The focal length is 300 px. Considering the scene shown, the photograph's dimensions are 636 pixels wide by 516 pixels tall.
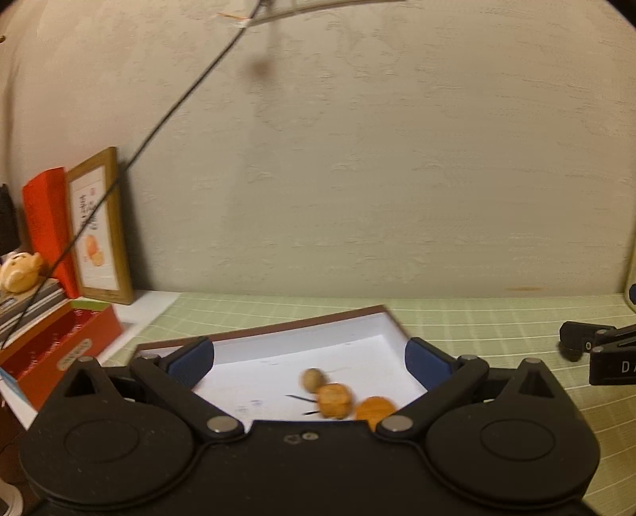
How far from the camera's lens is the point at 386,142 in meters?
0.401

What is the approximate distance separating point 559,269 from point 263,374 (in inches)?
19.80

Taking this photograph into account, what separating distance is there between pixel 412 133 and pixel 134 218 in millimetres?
590

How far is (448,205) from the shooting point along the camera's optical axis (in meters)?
0.410

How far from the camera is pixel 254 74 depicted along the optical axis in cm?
40.4

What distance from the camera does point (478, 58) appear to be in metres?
0.305

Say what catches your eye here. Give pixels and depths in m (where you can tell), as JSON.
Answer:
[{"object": "pale round fruit", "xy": [312, 379], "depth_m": 0.289}, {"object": "small plush toy", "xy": [20, 272]}, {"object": "ridged orange fruit", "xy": [335, 400], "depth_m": 0.255}, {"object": "black cable", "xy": [167, 115]}, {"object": "red open box", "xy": [64, 349], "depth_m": 0.315}, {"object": "shallow white box", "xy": [358, 337], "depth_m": 0.373}]

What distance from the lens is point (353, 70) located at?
36.8 cm

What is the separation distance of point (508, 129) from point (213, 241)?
1.807 feet

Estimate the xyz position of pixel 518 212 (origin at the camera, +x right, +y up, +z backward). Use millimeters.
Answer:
(323, 88, -378)

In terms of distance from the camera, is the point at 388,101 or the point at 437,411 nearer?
the point at 437,411

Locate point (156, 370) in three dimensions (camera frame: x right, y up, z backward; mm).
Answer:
(-51, -33, -83)

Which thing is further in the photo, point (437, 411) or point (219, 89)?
point (219, 89)

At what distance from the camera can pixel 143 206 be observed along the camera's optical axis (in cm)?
56.3

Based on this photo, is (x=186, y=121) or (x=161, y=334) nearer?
(x=161, y=334)

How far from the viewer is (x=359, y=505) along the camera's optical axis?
0.038 meters

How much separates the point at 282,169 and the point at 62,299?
718 mm

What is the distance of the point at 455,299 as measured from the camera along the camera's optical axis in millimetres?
431
